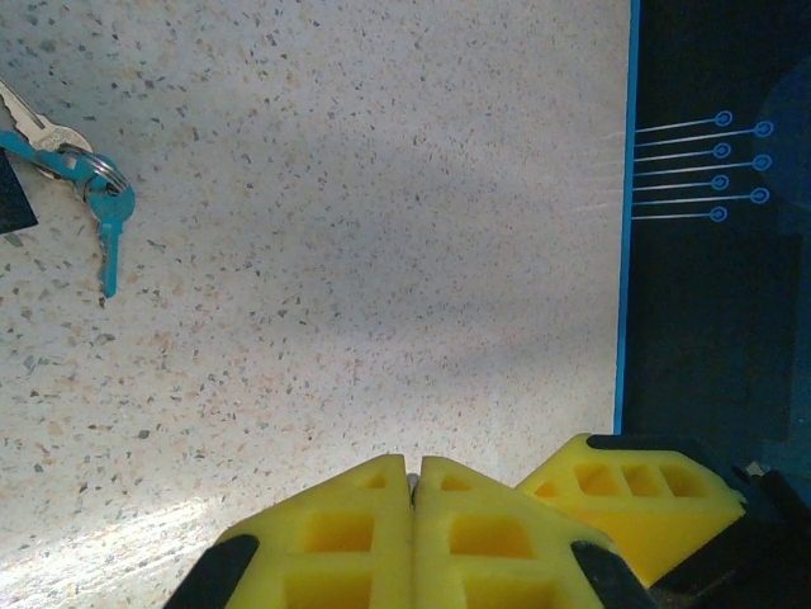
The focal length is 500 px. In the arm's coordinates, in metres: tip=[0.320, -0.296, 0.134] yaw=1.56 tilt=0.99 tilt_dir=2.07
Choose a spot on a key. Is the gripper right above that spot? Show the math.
Key: pixel (110, 208)
Going straight down, the gripper lands at: (130, 393)
Error right in the image: about -0.007 m
Error up in the image: about 0.061 m
Image right, in the arm's axes = (cos(yaw), sin(yaw)) = (cos(1.56), sin(1.56)) = (0.011, 1.000)
Image up, in the arm's axes = (-sin(yaw), cos(yaw)) = (-1.000, 0.011)
Move = error right * image right + error up * image up = -0.007 * (0.011, 1.000) + 0.061 * (-1.000, 0.011) = (-0.061, -0.006) m
Target = tip + move = (0.320, -0.296) + (-0.061, -0.006) = (0.259, -0.302) m
Distance to move = sqrt((-0.061)^2 + (-0.006)^2) = 0.061 m
Lined up (within 0.02 m)? 0.061 >= 0.02, so no
